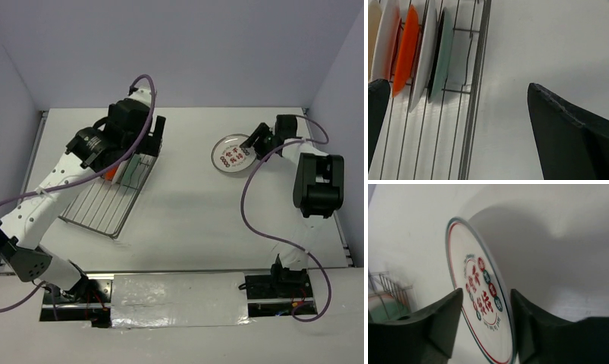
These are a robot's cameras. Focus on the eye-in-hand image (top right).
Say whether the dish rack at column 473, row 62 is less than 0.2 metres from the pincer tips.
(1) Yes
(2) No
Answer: 2
